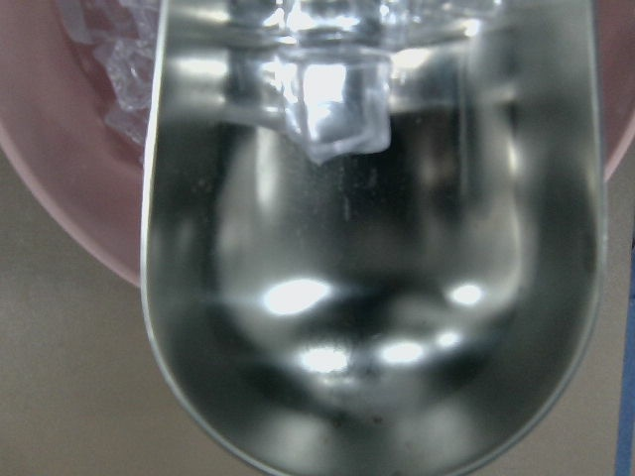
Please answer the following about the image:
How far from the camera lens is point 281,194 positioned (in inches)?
4.64

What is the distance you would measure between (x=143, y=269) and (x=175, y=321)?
0.046ft

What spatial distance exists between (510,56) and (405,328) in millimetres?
70

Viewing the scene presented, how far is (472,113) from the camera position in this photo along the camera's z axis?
4.43 inches

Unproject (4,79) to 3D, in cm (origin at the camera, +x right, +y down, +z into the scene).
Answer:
(-9.3, -4.6, 13.5)

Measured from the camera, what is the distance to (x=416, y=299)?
11.8 cm

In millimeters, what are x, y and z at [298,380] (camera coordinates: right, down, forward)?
(-5, 36, 116)

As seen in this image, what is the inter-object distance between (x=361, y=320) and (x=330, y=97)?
57mm

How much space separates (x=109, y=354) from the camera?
0.801 feet

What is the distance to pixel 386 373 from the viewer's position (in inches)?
4.58

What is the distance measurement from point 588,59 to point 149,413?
255mm

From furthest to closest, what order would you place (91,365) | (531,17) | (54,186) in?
1. (91,365)
2. (54,186)
3. (531,17)

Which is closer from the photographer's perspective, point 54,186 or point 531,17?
point 531,17

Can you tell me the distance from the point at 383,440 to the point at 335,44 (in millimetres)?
96

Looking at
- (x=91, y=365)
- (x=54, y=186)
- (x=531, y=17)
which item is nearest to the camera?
(x=531, y=17)

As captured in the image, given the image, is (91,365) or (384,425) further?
(91,365)

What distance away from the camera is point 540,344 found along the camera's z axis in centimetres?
10.4

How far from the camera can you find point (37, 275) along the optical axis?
0.233 m

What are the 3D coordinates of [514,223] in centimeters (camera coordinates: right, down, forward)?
(4.7, -0.3, 11.0)

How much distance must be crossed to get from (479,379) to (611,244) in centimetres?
18.7

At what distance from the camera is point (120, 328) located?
241mm

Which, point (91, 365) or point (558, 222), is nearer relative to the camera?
point (558, 222)

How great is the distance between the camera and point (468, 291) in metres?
0.115
